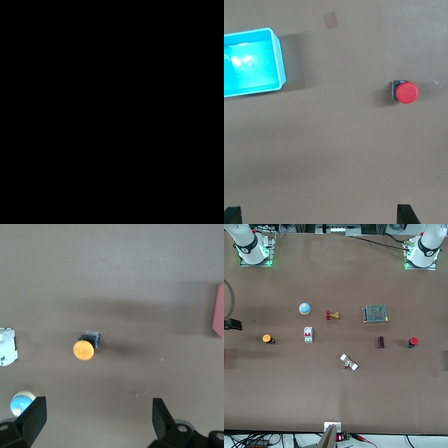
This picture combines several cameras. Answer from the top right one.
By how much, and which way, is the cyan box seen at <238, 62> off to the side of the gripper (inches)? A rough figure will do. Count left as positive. +8
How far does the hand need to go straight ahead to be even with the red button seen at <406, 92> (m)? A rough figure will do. 0.30
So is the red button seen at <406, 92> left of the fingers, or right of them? right
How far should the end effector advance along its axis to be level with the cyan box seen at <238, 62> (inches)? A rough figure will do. 15
